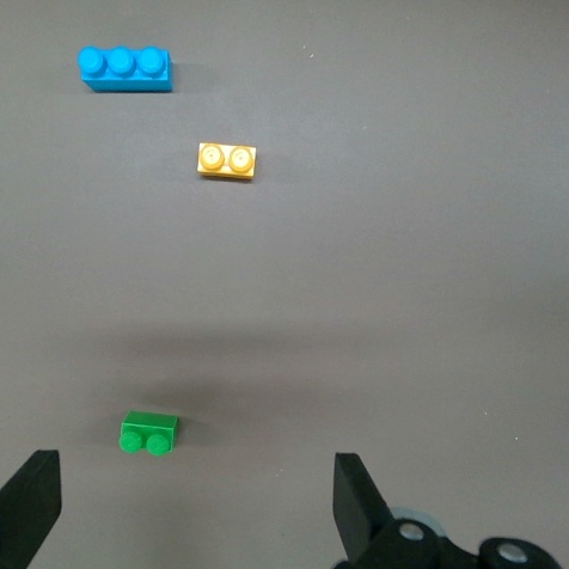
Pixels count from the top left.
- If the picture were rotated 90 degrees clockwise, would the yellow block at x=228, y=159 appear below or above the blue three-stud brick at x=124, y=69?
a) below
b) above
- a
- If x were measured leftward from the right edge, which of the blue three-stud brick at x=124, y=69 and the image centre would have the higher x, the centre or the object?
a) the centre
b) the object
- b
- If the green two-stud brick at x=150, y=434 had to be moved to sit on the centre marker, should it go right or left?
a) right
b) left
- a
